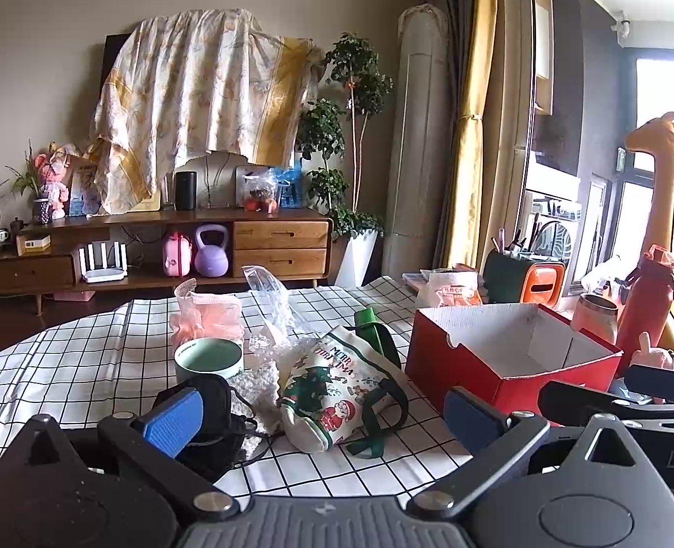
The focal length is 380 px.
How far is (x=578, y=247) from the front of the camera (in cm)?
236.8

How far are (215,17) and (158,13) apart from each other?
1.100 feet

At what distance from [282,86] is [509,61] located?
123.2 cm

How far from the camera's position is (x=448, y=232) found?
191.3 cm

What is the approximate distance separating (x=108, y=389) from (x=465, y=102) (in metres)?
1.928

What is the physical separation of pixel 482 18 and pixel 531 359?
1.803 metres

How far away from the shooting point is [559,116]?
7.155ft

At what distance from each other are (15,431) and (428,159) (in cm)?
200.5

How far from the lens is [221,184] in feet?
6.518

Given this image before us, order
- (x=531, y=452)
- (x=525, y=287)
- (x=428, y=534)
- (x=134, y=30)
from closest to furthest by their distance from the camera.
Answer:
(x=428, y=534)
(x=531, y=452)
(x=525, y=287)
(x=134, y=30)

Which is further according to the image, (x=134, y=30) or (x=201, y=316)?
(x=134, y=30)

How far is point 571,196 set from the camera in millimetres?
2133

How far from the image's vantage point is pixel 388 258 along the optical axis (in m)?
2.162

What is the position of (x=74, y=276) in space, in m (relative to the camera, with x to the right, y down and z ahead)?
(-1.274, -0.008, 1.505)

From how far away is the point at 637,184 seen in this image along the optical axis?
220.9 centimetres

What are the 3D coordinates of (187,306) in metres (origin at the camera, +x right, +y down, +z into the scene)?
(-0.204, 0.043, 0.486)

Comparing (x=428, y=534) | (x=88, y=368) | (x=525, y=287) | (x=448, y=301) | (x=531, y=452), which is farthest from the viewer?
(x=525, y=287)

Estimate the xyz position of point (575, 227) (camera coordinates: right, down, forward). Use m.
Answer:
(1.648, -0.350, 2.214)

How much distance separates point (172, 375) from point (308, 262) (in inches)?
57.78

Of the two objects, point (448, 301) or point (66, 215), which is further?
point (66, 215)

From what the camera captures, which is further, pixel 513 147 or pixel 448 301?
pixel 513 147

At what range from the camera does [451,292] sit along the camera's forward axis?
2.357 ft

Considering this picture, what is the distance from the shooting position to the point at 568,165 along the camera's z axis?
2.173m
